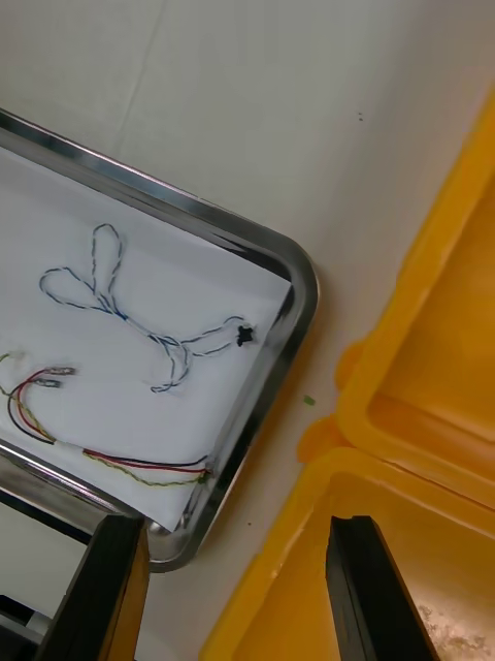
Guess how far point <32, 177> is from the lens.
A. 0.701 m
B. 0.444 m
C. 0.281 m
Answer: C
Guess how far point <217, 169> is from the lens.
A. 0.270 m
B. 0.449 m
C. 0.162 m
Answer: A
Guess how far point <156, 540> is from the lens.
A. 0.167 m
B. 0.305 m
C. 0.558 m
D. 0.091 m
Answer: B
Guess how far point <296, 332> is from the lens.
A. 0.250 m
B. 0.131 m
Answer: A
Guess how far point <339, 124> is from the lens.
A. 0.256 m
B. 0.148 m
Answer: A
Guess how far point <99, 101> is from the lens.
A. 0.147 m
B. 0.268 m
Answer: B
